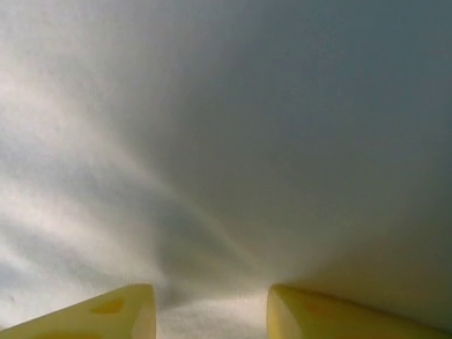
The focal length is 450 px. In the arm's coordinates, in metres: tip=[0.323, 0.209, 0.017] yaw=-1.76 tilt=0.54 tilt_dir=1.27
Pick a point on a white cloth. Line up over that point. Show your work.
White cloth: at (215, 78)
Going straight down, the gripper lands at: (229, 288)
Gap right in the image: about -0.004 m
Gap up in the image: about 0.047 m
Image right, in the arm's axes = (cos(yaw), sin(yaw)) = (cos(-1.76), sin(-1.76)) = (-0.188, -0.982)
Image up, in the arm's axes = (-sin(yaw), cos(yaw)) = (0.982, -0.188)
Move = gap right * image right + gap up * image up = -0.004 * (-0.188, -0.982) + 0.047 * (0.982, -0.188) = (0.047, -0.005) m
Target = tip + move = (0.323, 0.209) + (0.047, -0.005) = (0.370, 0.204) m
Length of the move = sqrt(0.047^2 + (-0.005)^2) = 0.047 m
Lined up before the move (within 0.02 m)? 0.047 >= 0.02, so no
